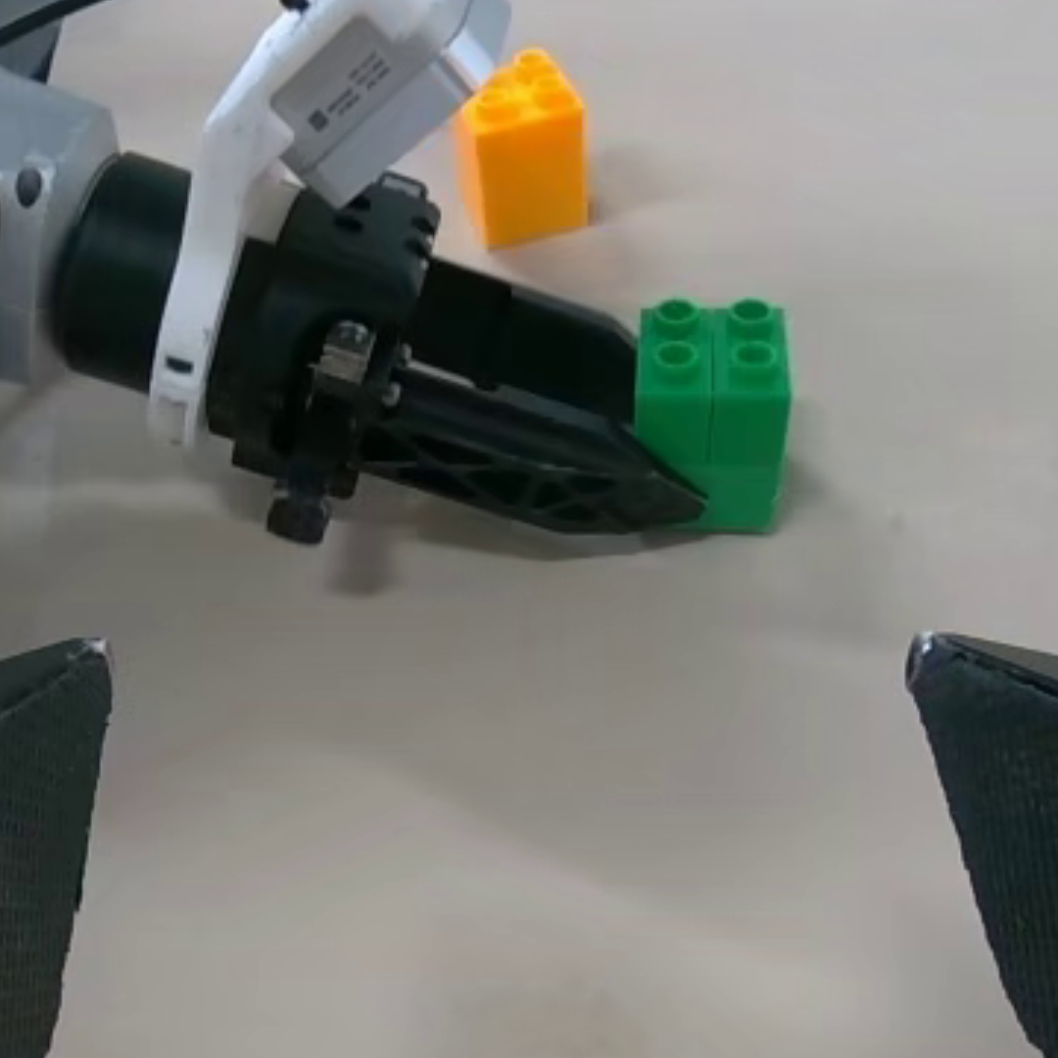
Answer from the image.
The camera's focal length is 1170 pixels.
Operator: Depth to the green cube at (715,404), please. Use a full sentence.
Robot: The distance from the camera to the green cube at (715,404) is 8.8 inches.
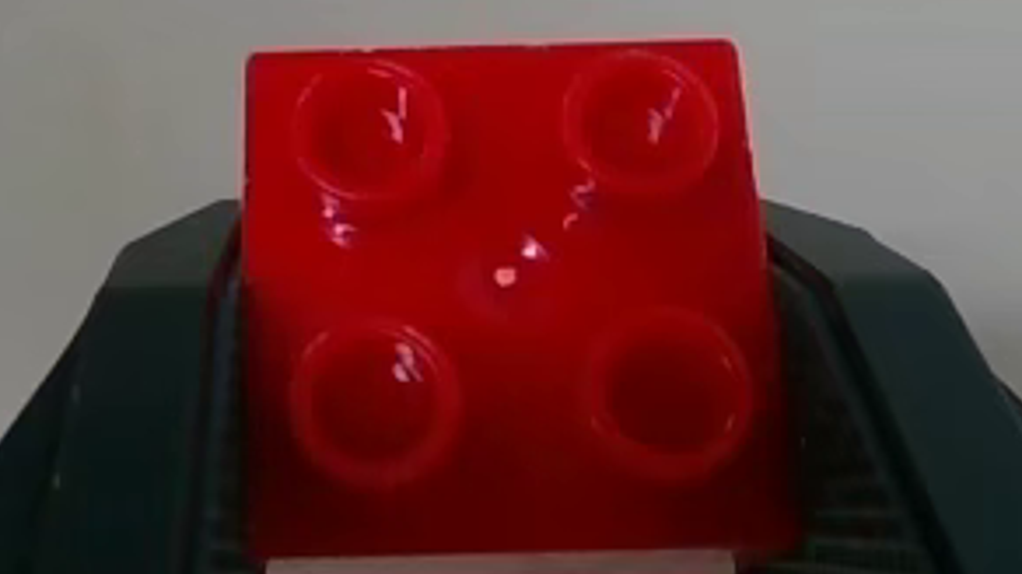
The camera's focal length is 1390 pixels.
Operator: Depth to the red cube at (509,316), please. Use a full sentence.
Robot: The distance from the camera to the red cube at (509,316) is 3.1 inches.
